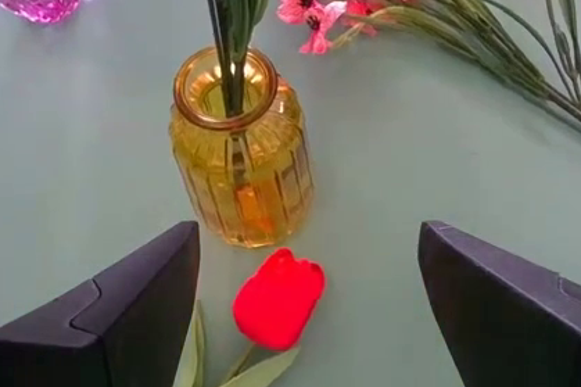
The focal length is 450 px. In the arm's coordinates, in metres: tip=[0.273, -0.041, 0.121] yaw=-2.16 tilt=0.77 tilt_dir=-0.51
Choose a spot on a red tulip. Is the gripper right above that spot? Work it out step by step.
Red tulip: pixel (275, 303)
Where the gripper would land: (318, 303)
Error right in the picture ≈ -0.020 m
Error up in the picture ≈ 0.000 m
Picture right, in the arm's axes = (cos(yaw), sin(yaw)) = (cos(-2.16), sin(-2.16)) = (-0.556, -0.831)
Picture up, in the arm's axes = (-sin(yaw), cos(yaw)) = (0.831, -0.556)
Move = error right · picture right + error up · picture up = -0.020 · (-0.556, -0.831) + 0.000 · (0.831, -0.556) = (0.011, 0.017) m
Target = tip + move = (0.273, -0.041) + (0.011, 0.017) = (0.284, -0.024) m
Length of the move = √(0.011² + 0.017²) = 0.02025 m
Lined up (within 0.02 m)? 0.02025 ≥ 0.02, so no
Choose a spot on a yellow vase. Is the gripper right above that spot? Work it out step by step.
Yellow vase: pixel (241, 153)
Where the gripper would land: (318, 303)
Error right in the picture ≈ -0.028 m
Error up in the picture ≈ 0.047 m
Picture right, in the arm's axes = (cos(yaw), sin(yaw)) = (cos(-2.16), sin(-2.16)) = (-0.556, -0.831)
Picture up, in the arm's axes = (-sin(yaw), cos(yaw)) = (0.831, -0.556)
Move = error right · picture right + error up · picture up = -0.028 · (-0.556, -0.831) + 0.047 · (0.831, -0.556) = (0.055, -0.003) m
Target = tip + move = (0.273, -0.041) + (0.055, -0.003) = (0.328, -0.044) m
Length of the move = √(0.055² + (-0.003)²) = 0.055 m
Lined up (within 0.02 m)? 0.055 ≥ 0.02, so no
